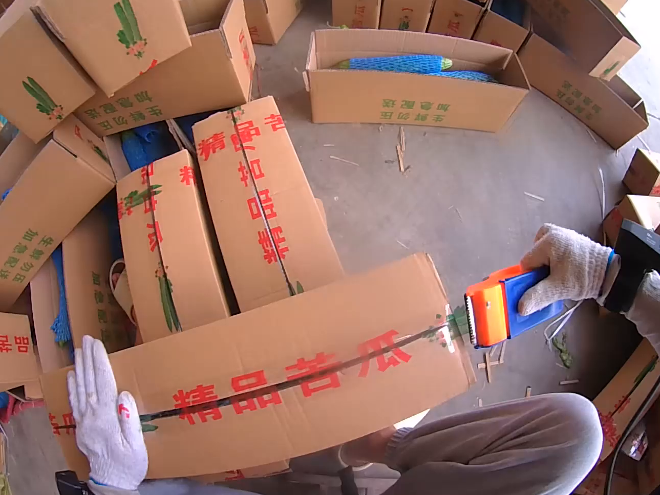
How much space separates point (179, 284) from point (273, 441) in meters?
0.26

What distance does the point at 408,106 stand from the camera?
691 millimetres

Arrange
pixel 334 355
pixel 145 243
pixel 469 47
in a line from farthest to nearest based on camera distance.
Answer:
pixel 469 47, pixel 145 243, pixel 334 355

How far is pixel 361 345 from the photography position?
268mm

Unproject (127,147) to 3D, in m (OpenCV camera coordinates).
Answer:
(-0.508, -0.247, 0.636)

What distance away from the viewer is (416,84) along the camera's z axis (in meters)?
0.64

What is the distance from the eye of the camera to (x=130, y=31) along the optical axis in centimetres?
27.1

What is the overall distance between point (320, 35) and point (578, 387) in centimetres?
112.4

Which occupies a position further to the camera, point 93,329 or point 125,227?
point 93,329

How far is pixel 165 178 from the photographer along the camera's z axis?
44.9 cm

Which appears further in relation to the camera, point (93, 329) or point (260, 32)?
point (260, 32)

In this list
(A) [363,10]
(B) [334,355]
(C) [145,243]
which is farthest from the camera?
(A) [363,10]

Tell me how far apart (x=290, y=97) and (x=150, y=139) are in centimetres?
39.9

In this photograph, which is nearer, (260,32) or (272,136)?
(272,136)

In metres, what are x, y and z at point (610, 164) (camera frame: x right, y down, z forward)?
(0.953, -0.283, 0.722)

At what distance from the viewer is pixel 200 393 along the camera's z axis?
25.5 cm

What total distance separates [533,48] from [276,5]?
809 mm

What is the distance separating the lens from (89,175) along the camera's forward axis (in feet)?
1.47

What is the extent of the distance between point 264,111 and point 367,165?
0.34m

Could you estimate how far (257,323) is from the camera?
28.4 cm

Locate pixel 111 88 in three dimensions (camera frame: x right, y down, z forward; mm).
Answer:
(-313, -224, 323)

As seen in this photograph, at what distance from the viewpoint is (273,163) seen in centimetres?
46.4

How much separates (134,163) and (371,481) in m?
0.91
